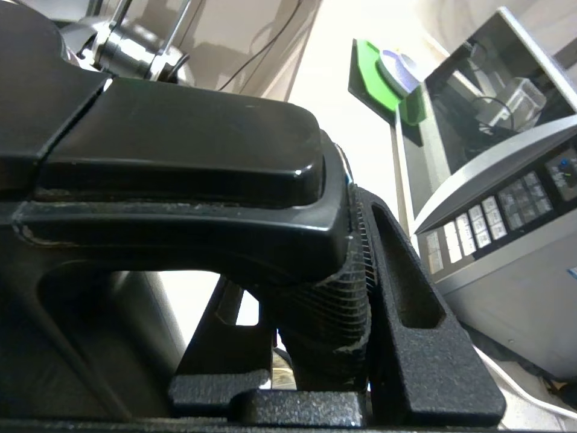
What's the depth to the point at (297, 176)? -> Maybe 6.3 centimeters.
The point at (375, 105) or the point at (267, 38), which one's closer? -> The point at (375, 105) is in front.
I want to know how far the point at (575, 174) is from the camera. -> Close to 40.3 centimeters.
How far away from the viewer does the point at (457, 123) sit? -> 61.1 centimeters from the camera.
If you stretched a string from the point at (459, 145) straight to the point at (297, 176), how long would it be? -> 58.4 centimeters or so.
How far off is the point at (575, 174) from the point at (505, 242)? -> About 9.7 centimeters, straight-line.
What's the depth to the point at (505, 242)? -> Close to 44.1 centimeters.
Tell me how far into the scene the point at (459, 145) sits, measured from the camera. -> Roughly 58.1 centimeters from the viewpoint.
